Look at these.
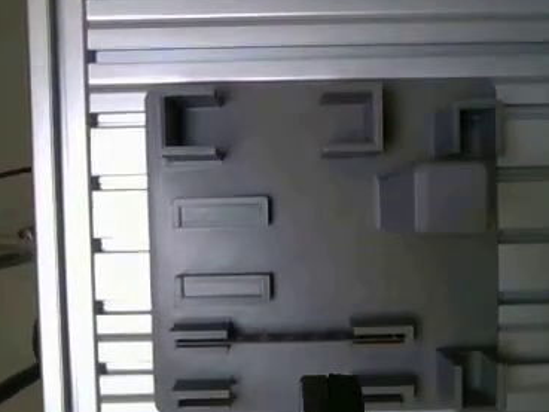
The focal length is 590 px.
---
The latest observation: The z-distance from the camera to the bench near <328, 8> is 37.2 centimeters.
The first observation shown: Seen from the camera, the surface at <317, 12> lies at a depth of 37.2 centimeters.
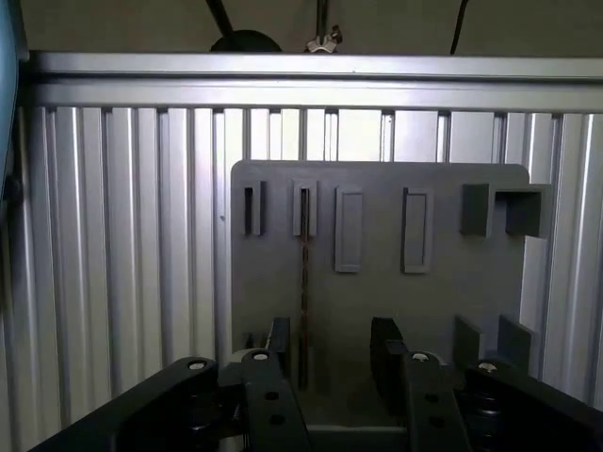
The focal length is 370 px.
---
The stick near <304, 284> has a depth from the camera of 26.0 centimeters.
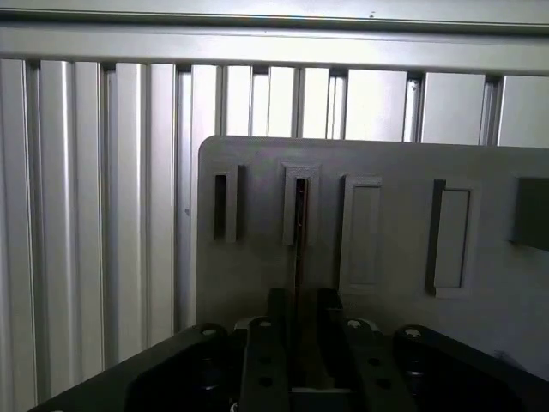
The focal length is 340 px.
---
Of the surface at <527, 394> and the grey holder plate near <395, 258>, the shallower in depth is the surface at <527, 394>.
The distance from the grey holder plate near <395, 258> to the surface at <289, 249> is 5.4 centimeters.
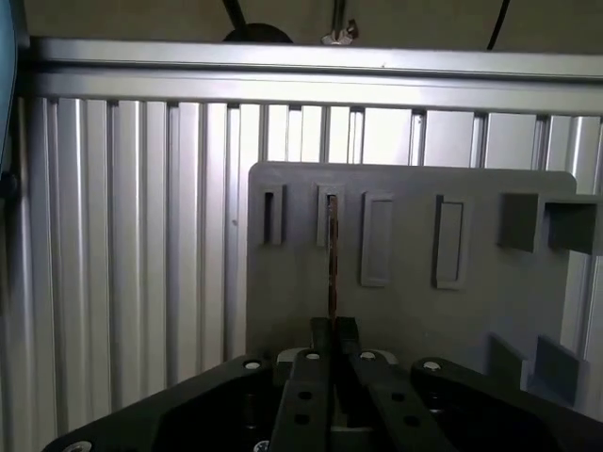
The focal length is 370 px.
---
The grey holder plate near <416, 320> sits 24.1 centimeters from the camera.
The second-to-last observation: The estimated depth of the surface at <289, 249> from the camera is 17.2 centimeters.
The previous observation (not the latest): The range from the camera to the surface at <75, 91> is 17.6 centimeters.
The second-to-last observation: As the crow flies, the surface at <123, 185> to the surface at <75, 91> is 5.5 centimeters.
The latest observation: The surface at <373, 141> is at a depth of 23.8 centimeters.
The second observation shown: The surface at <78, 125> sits 26.3 centimeters from the camera.
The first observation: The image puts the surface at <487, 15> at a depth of 37.0 centimeters.
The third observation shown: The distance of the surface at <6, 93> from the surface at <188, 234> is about 12.1 centimeters.
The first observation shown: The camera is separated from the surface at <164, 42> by 37.4 centimeters.
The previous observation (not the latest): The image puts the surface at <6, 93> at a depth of 17.7 centimeters.
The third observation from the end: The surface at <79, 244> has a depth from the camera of 27.0 centimeters.
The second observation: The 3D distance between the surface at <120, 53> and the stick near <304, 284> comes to 20.5 centimeters.
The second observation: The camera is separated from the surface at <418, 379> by 9.5 centimeters.
